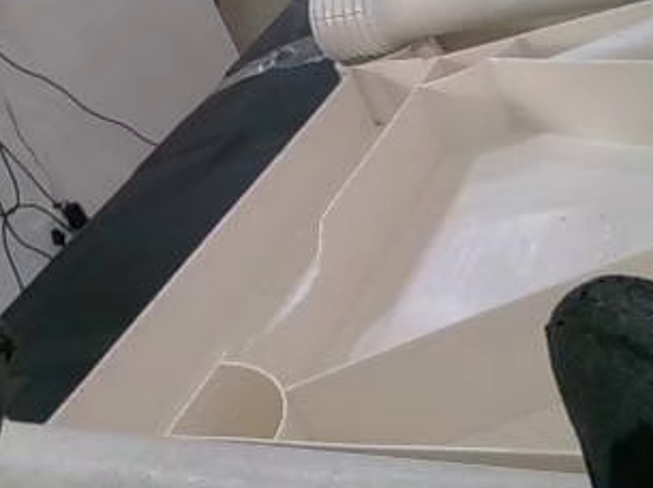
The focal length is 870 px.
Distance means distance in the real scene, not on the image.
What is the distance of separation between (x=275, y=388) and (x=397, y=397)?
3.6cm

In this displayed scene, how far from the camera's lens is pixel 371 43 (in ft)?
1.456

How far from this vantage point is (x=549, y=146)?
0.363 meters

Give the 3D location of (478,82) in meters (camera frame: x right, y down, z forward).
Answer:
(0.064, -0.070, 0.389)

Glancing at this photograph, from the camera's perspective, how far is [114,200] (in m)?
0.560

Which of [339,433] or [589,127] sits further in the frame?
[589,127]

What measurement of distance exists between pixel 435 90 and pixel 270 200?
9.3 cm

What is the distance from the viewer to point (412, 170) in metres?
0.369

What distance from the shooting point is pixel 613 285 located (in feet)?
0.310

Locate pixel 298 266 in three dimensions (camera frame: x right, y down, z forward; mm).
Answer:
(-12, 9, 342)

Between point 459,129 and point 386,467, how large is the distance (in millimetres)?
247

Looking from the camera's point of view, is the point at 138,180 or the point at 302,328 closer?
the point at 302,328

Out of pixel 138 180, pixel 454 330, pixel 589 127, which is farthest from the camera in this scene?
pixel 138 180

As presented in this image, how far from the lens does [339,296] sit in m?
0.311

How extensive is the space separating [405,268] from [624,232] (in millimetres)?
76

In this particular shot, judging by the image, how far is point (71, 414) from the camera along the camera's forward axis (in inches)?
10.39

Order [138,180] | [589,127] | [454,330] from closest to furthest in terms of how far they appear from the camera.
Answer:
1. [454,330]
2. [589,127]
3. [138,180]

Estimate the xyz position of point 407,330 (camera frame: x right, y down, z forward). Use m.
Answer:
(0.025, 0.028, 0.286)

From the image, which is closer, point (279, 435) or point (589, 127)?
point (279, 435)

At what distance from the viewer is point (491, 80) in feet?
1.267

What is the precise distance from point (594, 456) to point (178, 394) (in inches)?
8.08

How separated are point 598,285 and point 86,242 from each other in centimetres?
45.9

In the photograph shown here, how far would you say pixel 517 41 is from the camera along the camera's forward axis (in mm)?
395
